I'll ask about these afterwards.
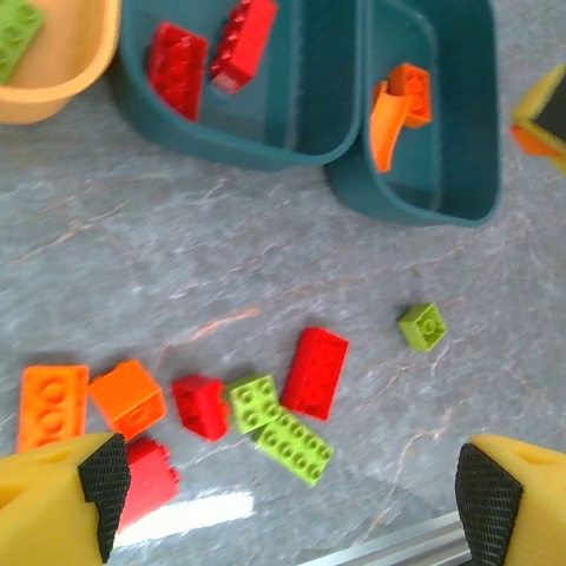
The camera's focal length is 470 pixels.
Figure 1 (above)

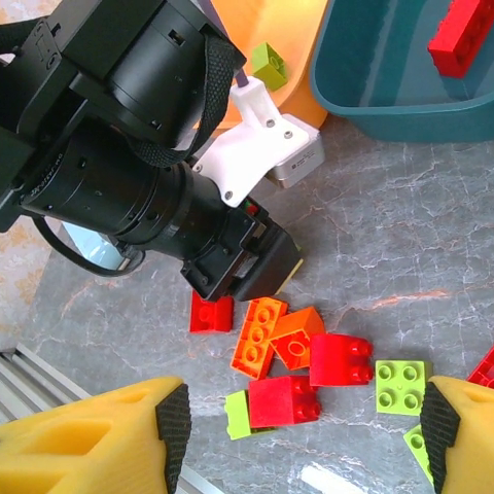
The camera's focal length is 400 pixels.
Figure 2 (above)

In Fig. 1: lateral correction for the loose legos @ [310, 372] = Right.
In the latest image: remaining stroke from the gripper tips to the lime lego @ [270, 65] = 0.345 metres.
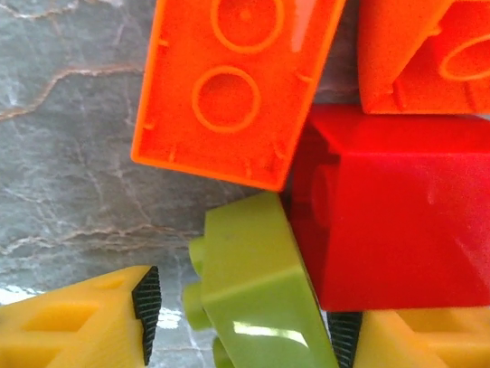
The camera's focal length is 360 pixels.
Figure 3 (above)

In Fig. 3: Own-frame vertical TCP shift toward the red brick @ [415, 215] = Up.
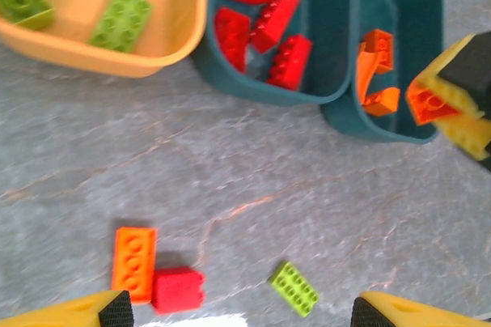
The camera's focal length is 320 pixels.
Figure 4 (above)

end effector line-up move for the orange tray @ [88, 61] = Left: 0.116 metres / up: 0.054 metres.
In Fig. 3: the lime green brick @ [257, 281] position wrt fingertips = Right: 0.002 metres / up: 0.024 metres / back: 0.022 metres.
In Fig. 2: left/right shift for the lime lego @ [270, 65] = Left: 0.032 metres.
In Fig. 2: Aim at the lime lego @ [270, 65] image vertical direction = Up.
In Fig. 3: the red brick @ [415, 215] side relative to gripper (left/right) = Right.
